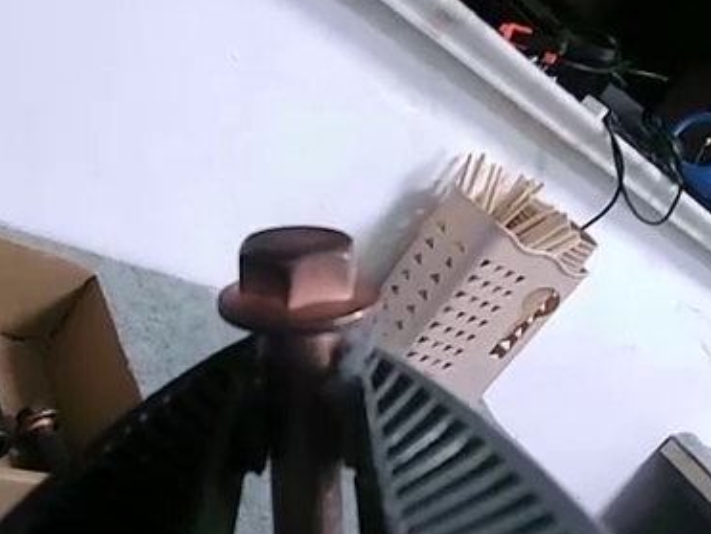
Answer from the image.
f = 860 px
Prompt: The point at (23,192) is how far from the camera? Reply in plain English.
Response: It's roughly 55.2 cm from the lens.

Prompt: The point at (583,213) is how far from the camera? Reply in plain English.
Response: It's roughly 90.7 cm from the lens.

Prompt: The point at (206,316) is how far from the camera? Reply in plain English.
Response: It's roughly 63.1 cm from the lens.

Prompt: The point at (614,309) is how far from the camera? Reply in plain English.
Response: It's roughly 103.4 cm from the lens.

Prompt: The point at (694,163) is how far from the camera? Reply in plain English.
Response: It's roughly 121.7 cm from the lens.

Prompt: The point at (424,163) is how far from the camera? Reply in plain English.
Response: It's roughly 74.1 cm from the lens.

